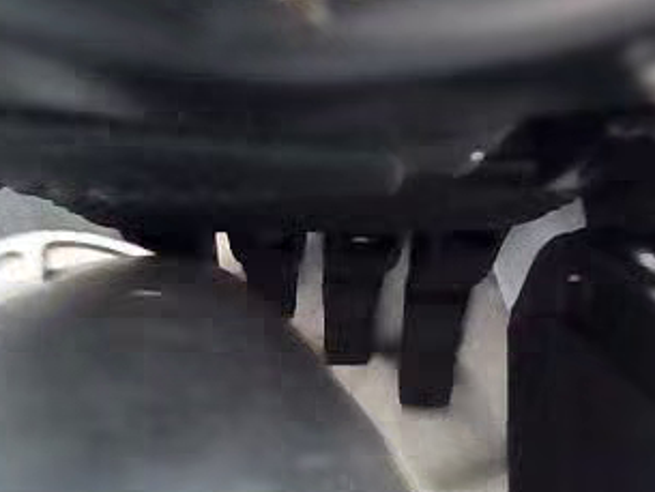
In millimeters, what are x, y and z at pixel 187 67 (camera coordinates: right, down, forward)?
(-11, -13, 52)

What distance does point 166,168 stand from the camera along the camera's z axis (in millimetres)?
68

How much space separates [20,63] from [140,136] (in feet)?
0.039

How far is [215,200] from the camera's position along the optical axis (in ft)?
0.249

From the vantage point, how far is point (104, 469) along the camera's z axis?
6.4 cm

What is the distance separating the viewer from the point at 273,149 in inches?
2.46

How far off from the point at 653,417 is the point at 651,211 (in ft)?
0.054

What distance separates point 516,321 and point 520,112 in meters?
0.020

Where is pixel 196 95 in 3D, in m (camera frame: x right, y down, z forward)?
(-0.011, -0.012, 0.055)

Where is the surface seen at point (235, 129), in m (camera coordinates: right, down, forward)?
(-0.008, -0.010, 0.060)

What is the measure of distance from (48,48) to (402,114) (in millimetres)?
29

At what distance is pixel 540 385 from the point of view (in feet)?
0.189

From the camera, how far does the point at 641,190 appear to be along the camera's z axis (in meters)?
0.053

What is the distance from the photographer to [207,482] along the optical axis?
0.064 metres

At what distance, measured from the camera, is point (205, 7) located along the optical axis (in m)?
0.049

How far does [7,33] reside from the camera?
0.051m
